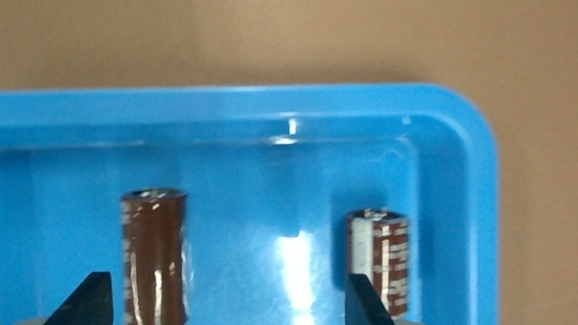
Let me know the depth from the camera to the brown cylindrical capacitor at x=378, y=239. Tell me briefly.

Close to 17.6 cm.

